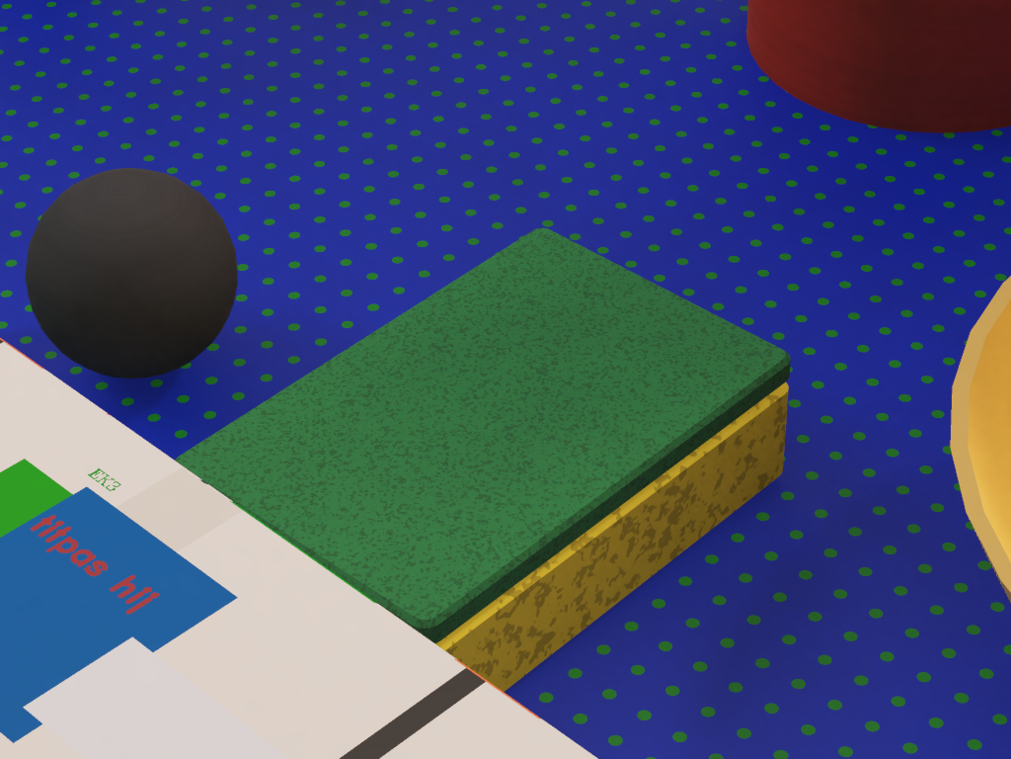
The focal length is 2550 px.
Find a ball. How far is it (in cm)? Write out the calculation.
Location: (131, 273)
Endpoints: (57, 198), (205, 347)
Size in the image = sqrt((205 - 57)^2 + (347 - 198)^2) = 210 px
True size ≈ 4.2 cm
Depth = focal length * true size / size in the image = 2550 * 4.2 / 210 = 51.0 cm
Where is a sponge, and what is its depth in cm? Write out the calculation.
Location: (513, 450)
Endpoints: (407, 311), (627, 593)
Size in the image = sqrt((627 - 407)^2 + (593 - 311)^2) = 358 px
True size ≈ 7.1 cm
Depth = focal length * true size / size in the image = 2550 * 7.1 / 358 = 50.6 cm
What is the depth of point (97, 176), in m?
0.516
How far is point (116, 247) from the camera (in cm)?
50.2
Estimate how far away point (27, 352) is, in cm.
53.8
